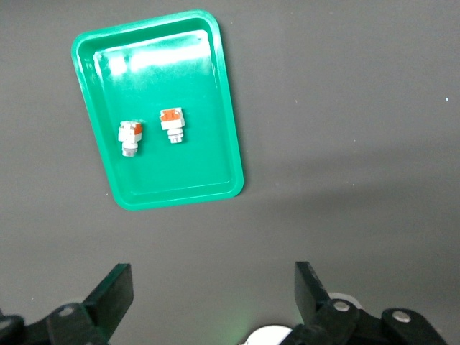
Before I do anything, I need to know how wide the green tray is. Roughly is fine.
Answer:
~263 mm
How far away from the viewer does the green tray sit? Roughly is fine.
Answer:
~509 mm
